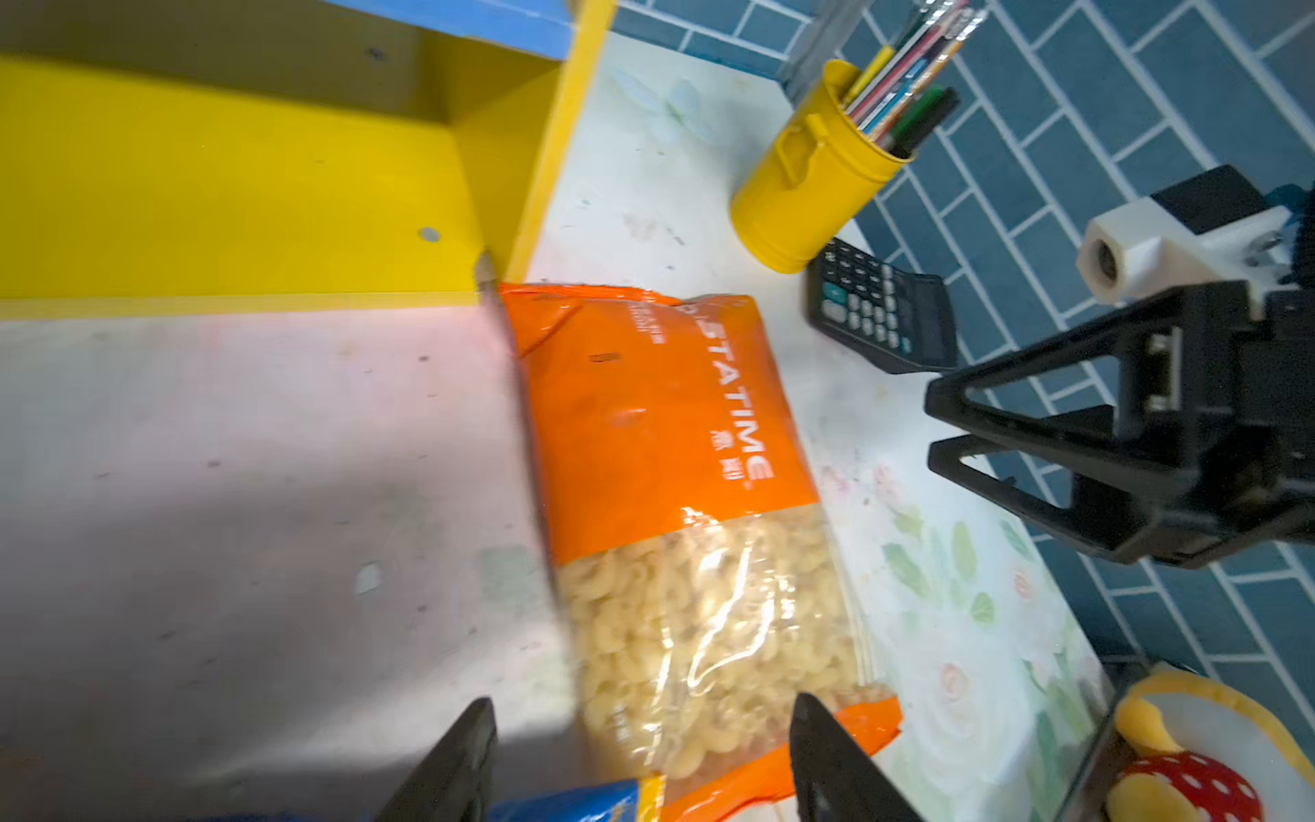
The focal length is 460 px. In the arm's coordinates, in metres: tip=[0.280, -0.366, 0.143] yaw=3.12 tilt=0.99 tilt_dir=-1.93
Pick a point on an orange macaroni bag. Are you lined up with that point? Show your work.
Orange macaroni bag: at (700, 583)
Spot straight below the gripper: (492, 702)
Offset right in the picture ≈ 0.081 m
Offset up in the picture ≈ 0.047 m
Picture right, in the arm's axes = (cos(yaw), sin(yaw)) = (cos(3.12), sin(3.12)) = (-1.000, 0.022)
Picture up, in the arm's axes = (-sin(yaw), cos(yaw)) = (-0.022, -1.000)
Move = offset right × picture right + offset up × picture up = 0.081 × (-1.000, 0.022) + 0.047 × (-0.022, -1.000) = (-0.082, -0.045) m
New position = tip + move = (0.280, -0.366) + (-0.082, -0.045) = (0.198, -0.411) m
Length of the move = √((-0.082)² + (-0.045)²) = 0.094 m
Lined up (within 0.02 m)? 0.094 ≥ 0.02, so no
